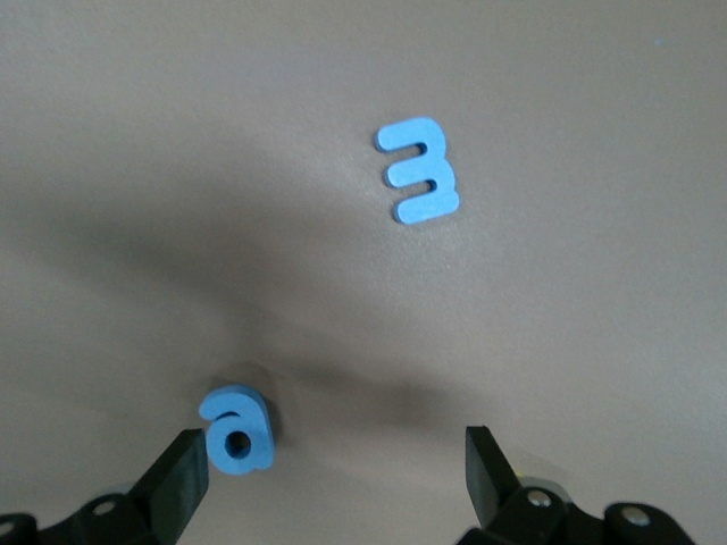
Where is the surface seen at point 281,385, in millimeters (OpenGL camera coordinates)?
(-33, -43, -169)

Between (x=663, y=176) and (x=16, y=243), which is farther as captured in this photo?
(x=663, y=176)

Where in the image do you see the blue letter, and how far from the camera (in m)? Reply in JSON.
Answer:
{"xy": [236, 429], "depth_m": 0.163}

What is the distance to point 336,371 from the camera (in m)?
0.171

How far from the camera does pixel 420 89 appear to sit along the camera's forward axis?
16.0 cm

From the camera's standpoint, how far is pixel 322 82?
15.6cm

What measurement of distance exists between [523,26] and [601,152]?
0.056m

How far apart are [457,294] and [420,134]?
62 mm

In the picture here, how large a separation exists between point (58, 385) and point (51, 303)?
3.1 cm

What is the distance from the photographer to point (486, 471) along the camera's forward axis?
12.0 centimetres

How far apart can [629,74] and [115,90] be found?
0.189 meters

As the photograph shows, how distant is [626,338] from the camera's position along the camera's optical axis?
0.182 m

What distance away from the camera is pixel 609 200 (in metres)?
0.173

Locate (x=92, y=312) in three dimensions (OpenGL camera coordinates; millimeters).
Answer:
(-99, -14, -158)

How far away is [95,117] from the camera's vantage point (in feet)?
0.492

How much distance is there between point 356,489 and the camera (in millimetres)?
178
